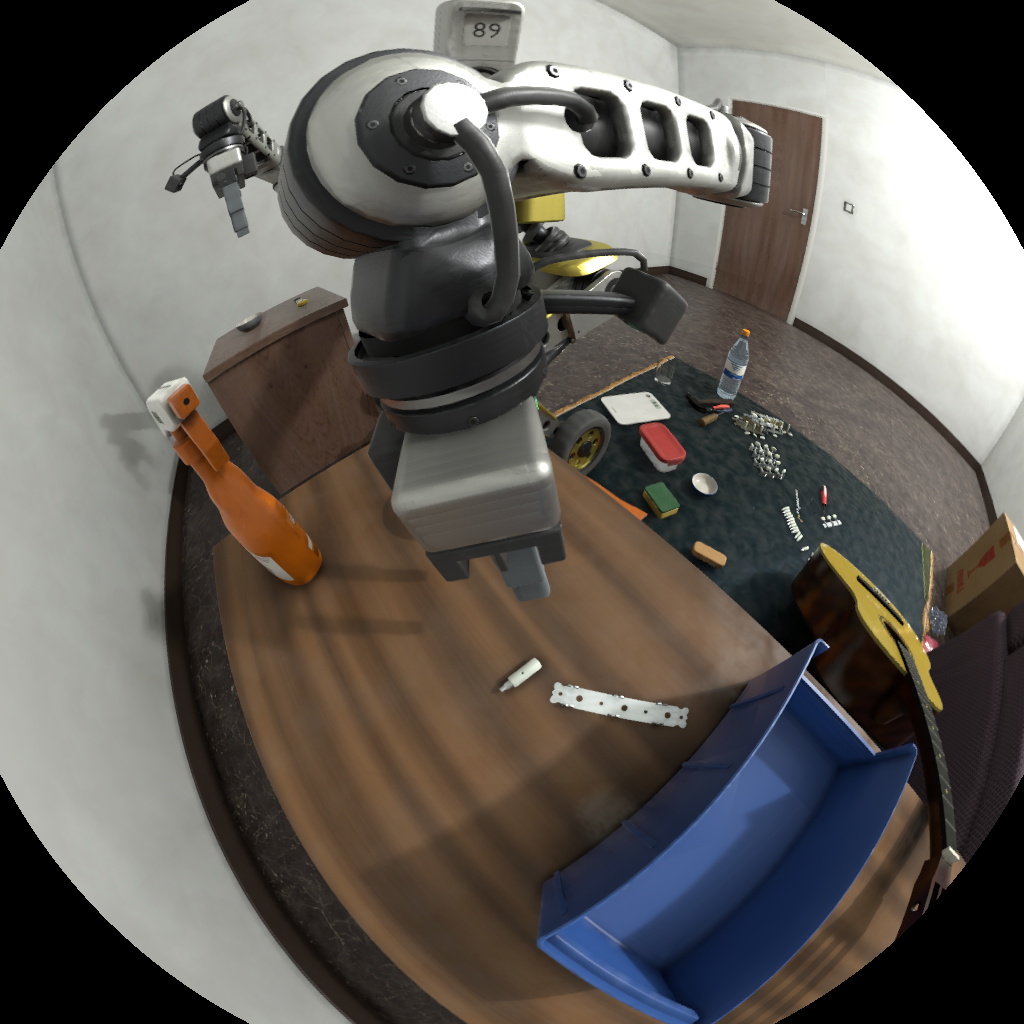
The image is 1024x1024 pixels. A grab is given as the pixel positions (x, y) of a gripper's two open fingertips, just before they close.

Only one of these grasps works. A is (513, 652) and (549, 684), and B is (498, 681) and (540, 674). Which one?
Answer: A

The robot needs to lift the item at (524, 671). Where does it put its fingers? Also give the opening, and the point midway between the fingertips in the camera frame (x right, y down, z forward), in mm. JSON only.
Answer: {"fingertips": [[506, 662], [532, 693]], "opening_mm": 31, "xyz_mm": [6, 124, 238]}

